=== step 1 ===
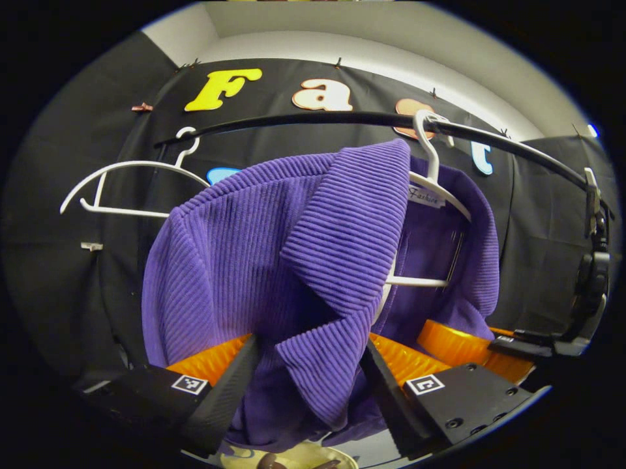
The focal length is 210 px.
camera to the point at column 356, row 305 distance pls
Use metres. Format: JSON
{"value_m": 0.092}
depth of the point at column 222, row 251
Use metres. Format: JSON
{"value_m": 0.112}
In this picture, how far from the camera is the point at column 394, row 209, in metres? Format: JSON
{"value_m": 0.104}
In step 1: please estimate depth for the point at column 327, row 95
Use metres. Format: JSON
{"value_m": 0.648}
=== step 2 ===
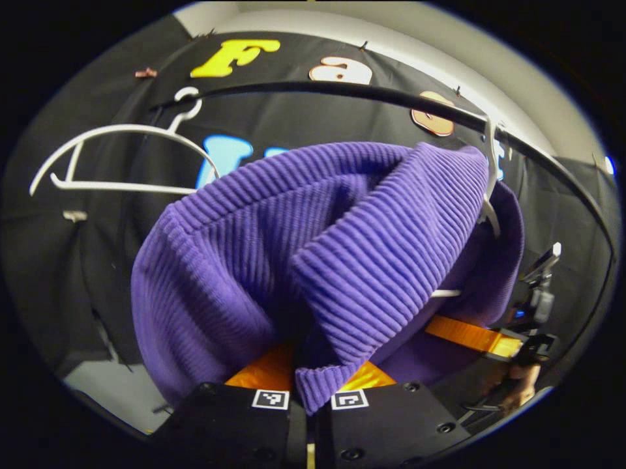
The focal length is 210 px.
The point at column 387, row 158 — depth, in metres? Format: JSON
{"value_m": 0.077}
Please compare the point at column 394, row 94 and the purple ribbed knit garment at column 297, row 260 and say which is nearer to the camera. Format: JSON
{"value": "purple ribbed knit garment at column 297, row 260"}
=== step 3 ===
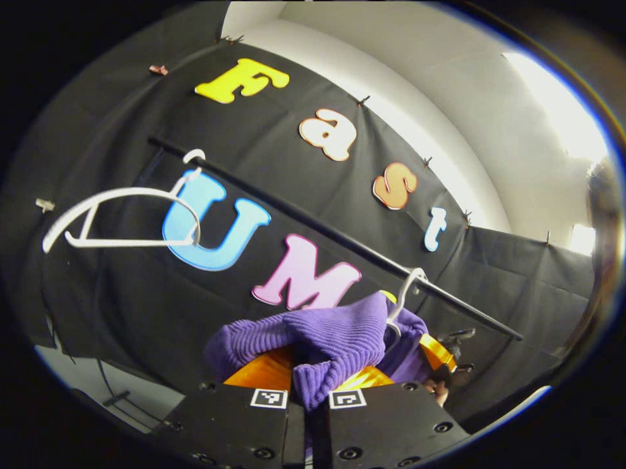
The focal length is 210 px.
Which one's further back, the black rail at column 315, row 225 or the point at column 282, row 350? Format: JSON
{"value": "black rail at column 315, row 225"}
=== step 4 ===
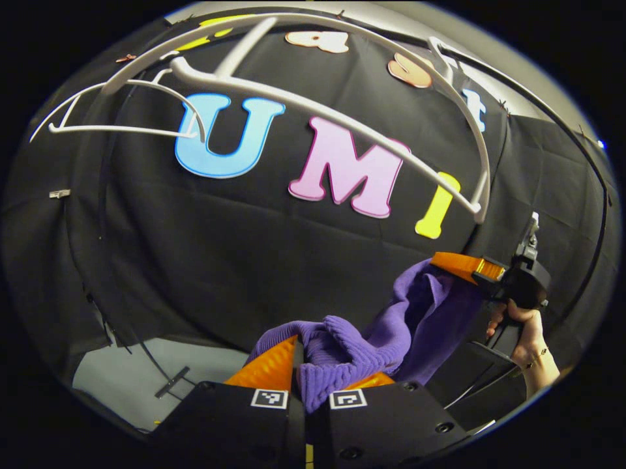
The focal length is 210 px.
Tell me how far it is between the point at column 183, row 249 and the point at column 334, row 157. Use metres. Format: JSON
{"value_m": 0.553}
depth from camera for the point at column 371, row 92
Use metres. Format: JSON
{"value_m": 0.501}
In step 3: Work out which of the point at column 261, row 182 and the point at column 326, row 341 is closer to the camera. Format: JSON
{"value": "point at column 326, row 341"}
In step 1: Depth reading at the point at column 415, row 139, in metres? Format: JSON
{"value_m": 0.671}
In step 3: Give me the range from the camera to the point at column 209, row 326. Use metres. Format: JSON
{"value_m": 0.572}
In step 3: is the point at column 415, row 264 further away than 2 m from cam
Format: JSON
{"value": false}
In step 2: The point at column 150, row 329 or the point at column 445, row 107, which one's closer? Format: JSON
{"value": "point at column 150, row 329"}
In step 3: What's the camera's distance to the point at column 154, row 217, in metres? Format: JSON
{"value_m": 0.512}
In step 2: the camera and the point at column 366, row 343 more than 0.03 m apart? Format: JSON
{"value": true}
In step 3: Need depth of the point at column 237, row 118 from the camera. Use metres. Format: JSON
{"value_m": 0.579}
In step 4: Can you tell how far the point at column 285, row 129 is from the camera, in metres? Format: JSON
{"value_m": 0.499}
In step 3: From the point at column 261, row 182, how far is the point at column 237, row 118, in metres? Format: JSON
{"value_m": 0.288}
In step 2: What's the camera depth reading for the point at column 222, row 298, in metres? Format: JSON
{"value_m": 0.074}
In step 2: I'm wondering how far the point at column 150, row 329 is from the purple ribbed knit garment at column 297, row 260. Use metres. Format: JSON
{"value_m": 0.095}
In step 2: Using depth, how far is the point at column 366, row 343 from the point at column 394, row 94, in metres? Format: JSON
{"value_m": 0.192}
